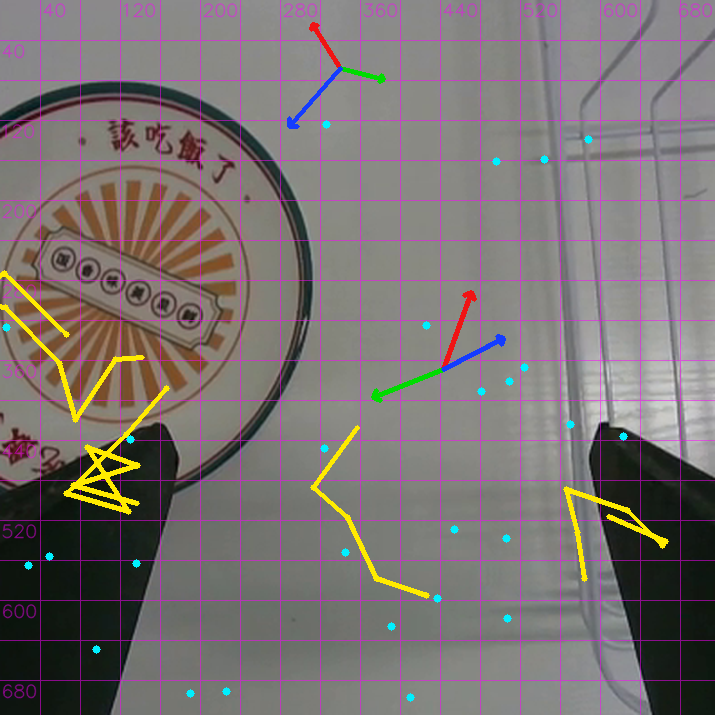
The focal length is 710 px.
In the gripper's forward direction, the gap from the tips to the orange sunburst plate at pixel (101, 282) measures 163 mm.
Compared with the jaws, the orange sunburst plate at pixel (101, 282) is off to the left.
